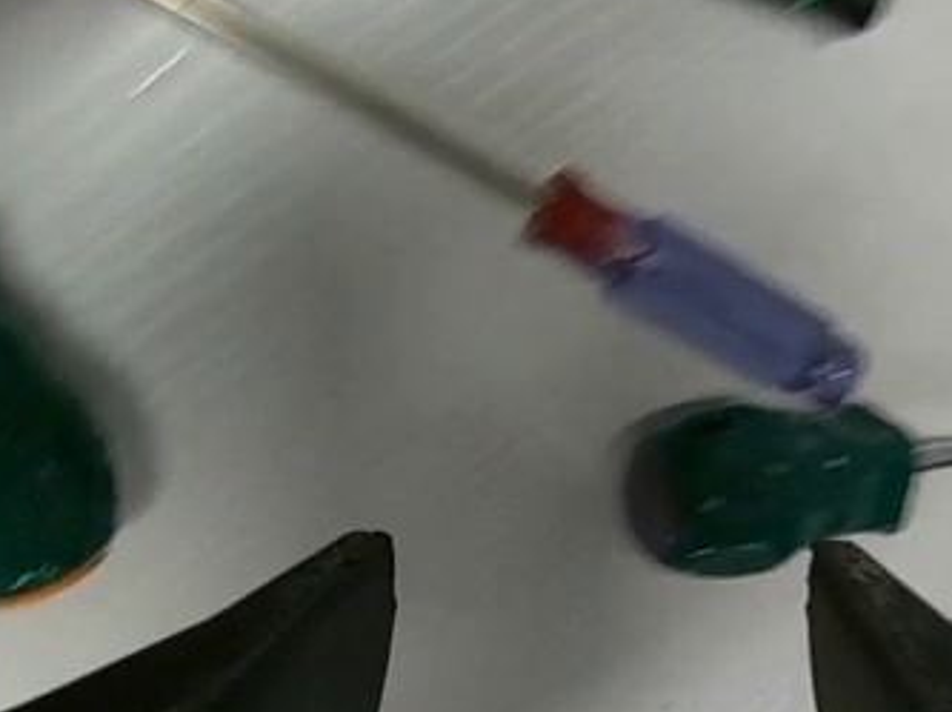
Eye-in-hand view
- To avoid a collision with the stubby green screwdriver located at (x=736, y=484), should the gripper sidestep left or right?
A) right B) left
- B) left
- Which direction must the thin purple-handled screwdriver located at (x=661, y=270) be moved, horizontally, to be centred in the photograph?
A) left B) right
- A) left
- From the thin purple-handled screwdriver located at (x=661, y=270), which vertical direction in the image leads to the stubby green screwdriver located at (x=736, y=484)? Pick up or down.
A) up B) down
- B) down
